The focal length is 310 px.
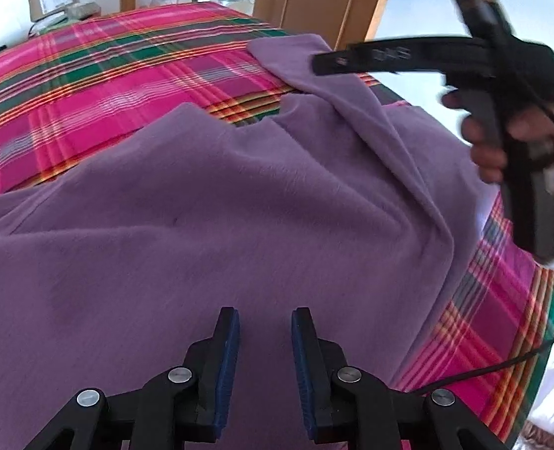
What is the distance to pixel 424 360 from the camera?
0.440 feet

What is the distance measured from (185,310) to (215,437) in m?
0.068

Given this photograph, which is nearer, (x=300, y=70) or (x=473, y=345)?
(x=473, y=345)

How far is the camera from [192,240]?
0.453 ft

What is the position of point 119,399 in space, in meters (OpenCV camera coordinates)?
(-0.043, 0.048, 0.066)

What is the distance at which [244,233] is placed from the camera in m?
0.146

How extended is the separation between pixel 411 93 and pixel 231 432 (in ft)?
4.623

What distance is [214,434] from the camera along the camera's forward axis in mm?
61

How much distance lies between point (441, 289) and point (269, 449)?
0.123 meters

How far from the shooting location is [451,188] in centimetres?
22.0

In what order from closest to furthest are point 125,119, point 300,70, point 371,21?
point 125,119, point 300,70, point 371,21

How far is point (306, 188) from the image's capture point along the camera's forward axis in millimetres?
152

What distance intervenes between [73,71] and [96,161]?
0.767 ft

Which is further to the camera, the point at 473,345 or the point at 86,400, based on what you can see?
the point at 473,345

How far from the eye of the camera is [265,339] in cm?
12.4

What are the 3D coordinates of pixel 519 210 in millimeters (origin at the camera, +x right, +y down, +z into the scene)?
(152, -11, 147)

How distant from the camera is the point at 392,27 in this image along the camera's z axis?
3.594 feet

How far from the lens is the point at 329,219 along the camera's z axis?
0.157 m

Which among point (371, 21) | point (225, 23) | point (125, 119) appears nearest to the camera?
point (125, 119)

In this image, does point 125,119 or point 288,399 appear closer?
point 288,399

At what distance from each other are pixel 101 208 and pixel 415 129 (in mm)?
273

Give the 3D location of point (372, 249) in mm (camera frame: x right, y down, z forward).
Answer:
(51, 13, 157)

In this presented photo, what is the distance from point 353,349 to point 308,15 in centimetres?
145.4
